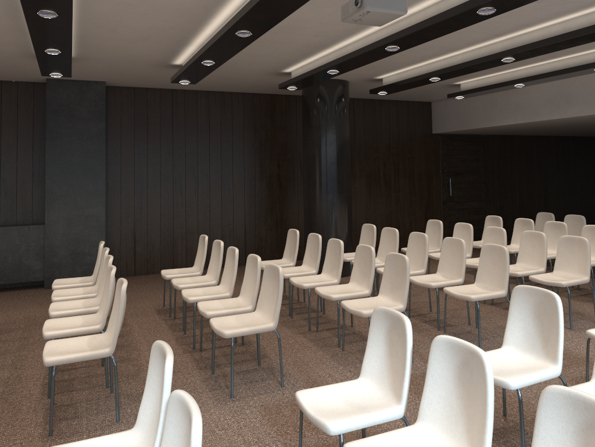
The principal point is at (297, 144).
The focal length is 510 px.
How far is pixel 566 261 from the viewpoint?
579 cm

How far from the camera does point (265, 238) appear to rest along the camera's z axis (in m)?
9.41

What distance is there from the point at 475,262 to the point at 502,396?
333cm

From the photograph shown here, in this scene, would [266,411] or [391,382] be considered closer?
[391,382]

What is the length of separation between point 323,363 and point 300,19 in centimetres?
318

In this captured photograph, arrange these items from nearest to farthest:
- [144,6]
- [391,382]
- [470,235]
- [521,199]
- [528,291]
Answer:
1. [391,382]
2. [528,291]
3. [144,6]
4. [470,235]
5. [521,199]

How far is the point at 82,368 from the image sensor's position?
4.43 metres

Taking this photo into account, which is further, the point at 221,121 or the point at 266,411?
the point at 221,121

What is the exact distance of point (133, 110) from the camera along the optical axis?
8.59m

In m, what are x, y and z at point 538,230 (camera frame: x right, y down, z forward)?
(4.24, 1.50, 8.93)

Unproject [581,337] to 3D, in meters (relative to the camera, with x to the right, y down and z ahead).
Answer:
(2.79, 1.89, 5.00)

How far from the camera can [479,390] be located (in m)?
2.17

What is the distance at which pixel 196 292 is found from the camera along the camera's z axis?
5.22 m

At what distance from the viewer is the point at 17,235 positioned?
7483 millimetres

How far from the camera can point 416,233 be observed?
20.9 ft

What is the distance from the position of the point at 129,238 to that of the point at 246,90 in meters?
3.23

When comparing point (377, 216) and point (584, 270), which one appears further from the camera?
point (377, 216)

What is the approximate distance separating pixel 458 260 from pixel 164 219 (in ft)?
16.6

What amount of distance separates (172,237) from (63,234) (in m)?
1.76

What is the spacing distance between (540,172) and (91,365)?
11.1 metres

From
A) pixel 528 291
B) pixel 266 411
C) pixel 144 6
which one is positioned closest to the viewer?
pixel 528 291

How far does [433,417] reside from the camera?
2354 mm

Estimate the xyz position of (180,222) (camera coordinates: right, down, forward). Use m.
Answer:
(-2.01, 1.33, 8.80)
